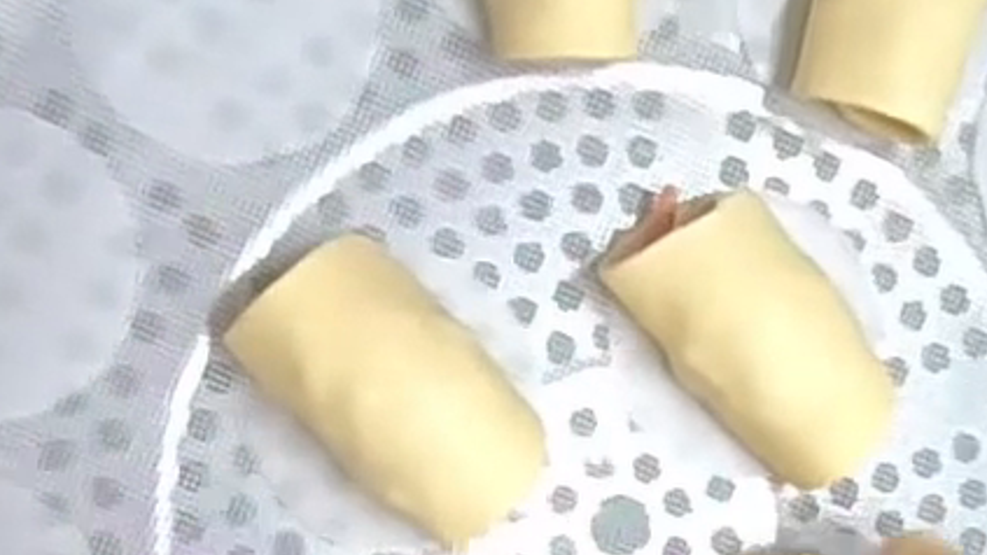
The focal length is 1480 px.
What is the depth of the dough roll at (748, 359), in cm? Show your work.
Edges: (652, 215), (871, 466)
True span ≈ 9.9 cm
Span in pixels = √((871 − 652)² + (466 − 215)²) = 333 px
Depth = focal length × true span / span in pixels = 1480 × 9.9 / 333 = 44.0 cm
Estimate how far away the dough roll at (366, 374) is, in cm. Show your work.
Edges: (275, 272), (515, 513)
True span ≈ 9.7 cm
Span in pixels = √((515 − 275)² + (513 − 272)²) = 340 px
Depth = focal length × true span / span in pixels = 1480 × 9.7 / 340 = 42.2 cm
